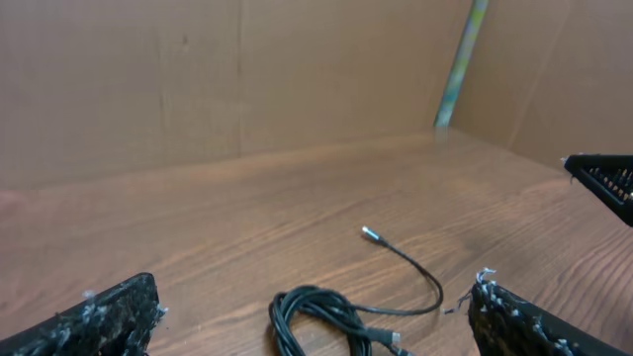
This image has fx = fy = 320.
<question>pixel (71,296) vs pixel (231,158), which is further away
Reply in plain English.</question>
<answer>Pixel (231,158), it's more distant.</answer>
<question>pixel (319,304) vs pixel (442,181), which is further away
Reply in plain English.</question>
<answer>Pixel (442,181), it's more distant.</answer>
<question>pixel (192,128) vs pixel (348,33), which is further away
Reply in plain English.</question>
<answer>Pixel (348,33), it's more distant.</answer>
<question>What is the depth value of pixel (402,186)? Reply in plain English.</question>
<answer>Roughly 664 millimeters.</answer>
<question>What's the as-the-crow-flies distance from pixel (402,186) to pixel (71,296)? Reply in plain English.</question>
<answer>Straight line: 555 millimeters.</answer>
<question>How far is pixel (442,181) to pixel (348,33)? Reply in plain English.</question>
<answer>Best guess: 394 millimeters.</answer>
